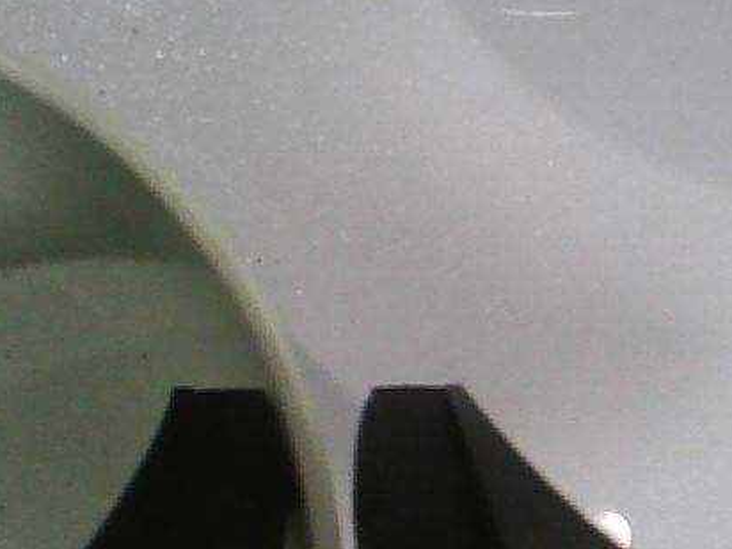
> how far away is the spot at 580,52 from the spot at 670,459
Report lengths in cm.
Approximately 7.2 centimeters.
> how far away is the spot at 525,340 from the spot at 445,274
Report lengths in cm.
Approximately 1.8 centimeters.
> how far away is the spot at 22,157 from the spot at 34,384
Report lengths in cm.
Approximately 4.0 centimeters.
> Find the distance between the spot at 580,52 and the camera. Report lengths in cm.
Its depth is about 15.6 centimeters.
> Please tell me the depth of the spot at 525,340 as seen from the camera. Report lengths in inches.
6.2 inches or so.
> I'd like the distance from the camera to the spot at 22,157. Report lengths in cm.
14.0 centimeters from the camera.
